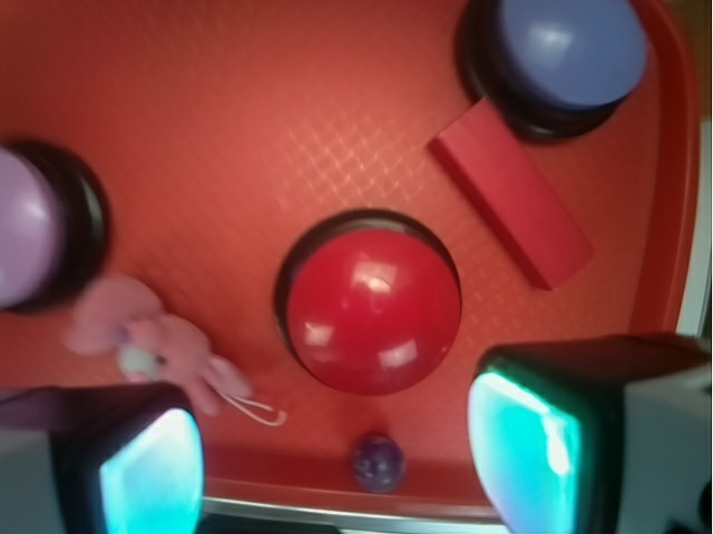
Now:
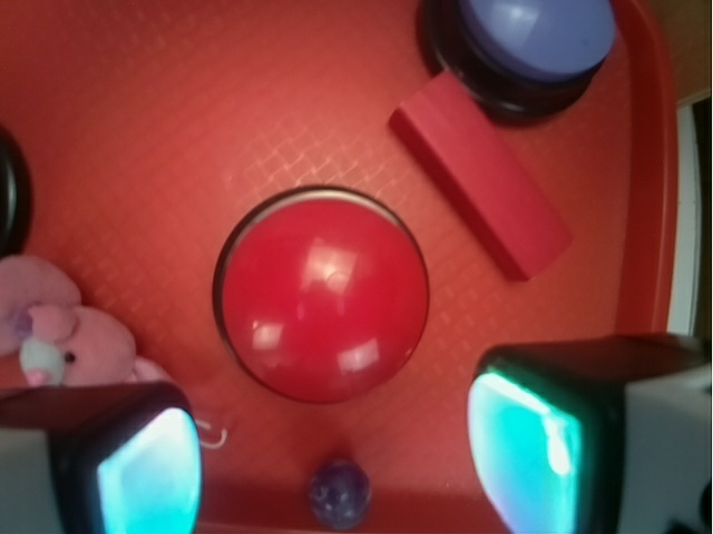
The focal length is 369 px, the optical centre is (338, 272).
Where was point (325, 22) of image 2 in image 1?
[369, 47]
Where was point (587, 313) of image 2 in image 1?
[603, 314]
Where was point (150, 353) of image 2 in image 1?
[222, 351]
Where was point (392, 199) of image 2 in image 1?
[430, 216]
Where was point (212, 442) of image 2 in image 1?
[271, 420]
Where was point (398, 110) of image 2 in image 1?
[437, 139]
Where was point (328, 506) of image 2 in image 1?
[369, 475]
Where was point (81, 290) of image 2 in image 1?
[162, 300]
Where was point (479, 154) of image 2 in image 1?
[510, 177]
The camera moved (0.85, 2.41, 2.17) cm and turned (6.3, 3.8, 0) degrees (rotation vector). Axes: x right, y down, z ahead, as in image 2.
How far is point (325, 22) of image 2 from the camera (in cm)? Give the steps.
Match in image 1: (369, 47)
Lens distortion: too large to triangulate
Estimated depth ≈ 15.7 cm
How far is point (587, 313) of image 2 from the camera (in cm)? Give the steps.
Match in image 1: (603, 314)
Lens distortion: too large to triangulate
Estimated depth ≈ 17.4 cm
